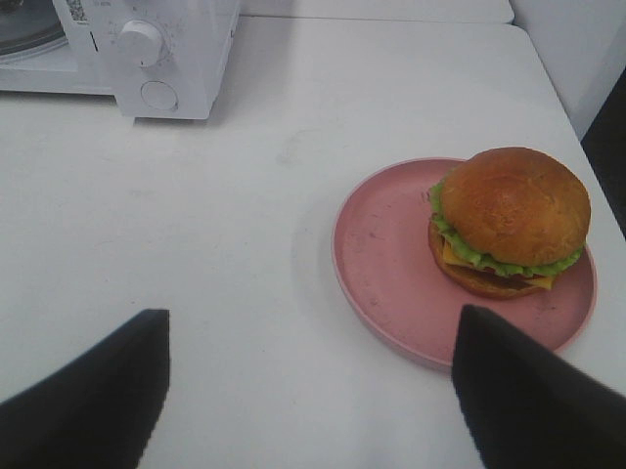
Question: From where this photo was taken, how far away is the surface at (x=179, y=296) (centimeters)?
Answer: 40.3 cm

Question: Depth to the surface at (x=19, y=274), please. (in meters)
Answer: 0.416 m

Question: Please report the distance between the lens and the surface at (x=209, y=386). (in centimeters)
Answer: 35.6 cm

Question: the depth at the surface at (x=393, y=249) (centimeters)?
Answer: 42.8 cm

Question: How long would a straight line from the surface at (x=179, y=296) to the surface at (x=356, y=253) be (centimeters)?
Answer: 15.3 cm

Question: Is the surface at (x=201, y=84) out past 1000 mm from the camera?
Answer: no

